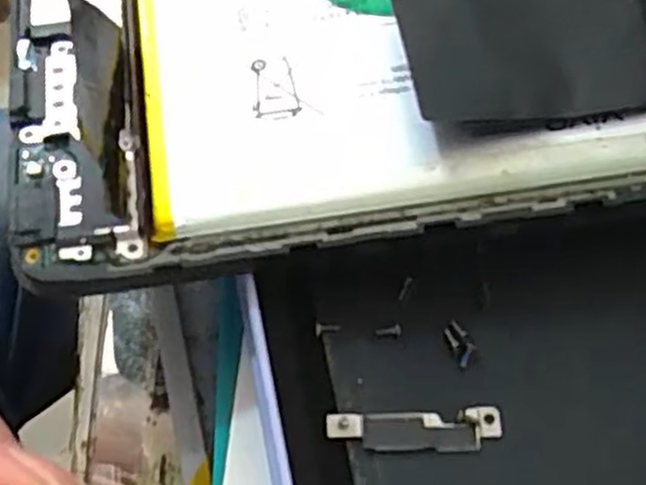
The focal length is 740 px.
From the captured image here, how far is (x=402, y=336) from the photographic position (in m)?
0.126

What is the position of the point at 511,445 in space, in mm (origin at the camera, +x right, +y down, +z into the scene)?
(31, 33, 119)

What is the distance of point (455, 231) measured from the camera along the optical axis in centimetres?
12.1

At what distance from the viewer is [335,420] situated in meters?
0.120

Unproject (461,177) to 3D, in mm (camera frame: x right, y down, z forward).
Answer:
(22, -10, 120)

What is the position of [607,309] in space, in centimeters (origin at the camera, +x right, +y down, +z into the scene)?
(4.9, 1.2, 12.7)

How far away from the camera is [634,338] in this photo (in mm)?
125

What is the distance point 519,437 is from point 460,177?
43mm

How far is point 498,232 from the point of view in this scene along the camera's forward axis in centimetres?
12.1

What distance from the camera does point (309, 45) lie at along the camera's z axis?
0.431 ft

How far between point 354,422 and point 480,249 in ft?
0.116

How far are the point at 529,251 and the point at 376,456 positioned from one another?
0.043 meters

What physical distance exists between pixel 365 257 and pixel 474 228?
0.71 inches

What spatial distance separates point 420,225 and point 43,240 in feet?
0.198

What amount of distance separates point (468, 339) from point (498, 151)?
31 mm

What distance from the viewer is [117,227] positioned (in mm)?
118

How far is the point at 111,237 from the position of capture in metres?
0.118

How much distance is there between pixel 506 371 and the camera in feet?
0.404
